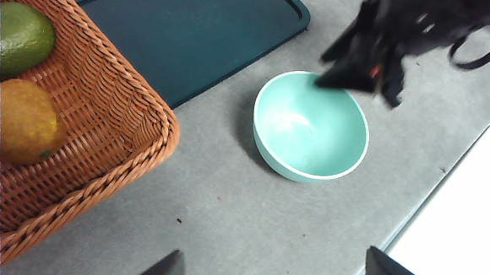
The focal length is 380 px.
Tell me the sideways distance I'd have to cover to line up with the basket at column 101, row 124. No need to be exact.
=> Left: 0.16m
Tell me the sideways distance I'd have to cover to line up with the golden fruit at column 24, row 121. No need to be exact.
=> Left: 0.19m
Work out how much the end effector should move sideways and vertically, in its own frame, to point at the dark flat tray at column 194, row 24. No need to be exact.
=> Left: 0.10m / up: 0.07m
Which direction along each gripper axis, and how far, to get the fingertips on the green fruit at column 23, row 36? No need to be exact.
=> Left: 0.21m / up: 0.06m / forward: 0.23m
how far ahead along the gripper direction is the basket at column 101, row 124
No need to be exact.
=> Approx. 0.25m
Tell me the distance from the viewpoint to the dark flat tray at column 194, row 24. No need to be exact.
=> Approx. 0.45m
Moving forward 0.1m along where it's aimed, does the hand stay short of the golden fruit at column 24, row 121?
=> Yes
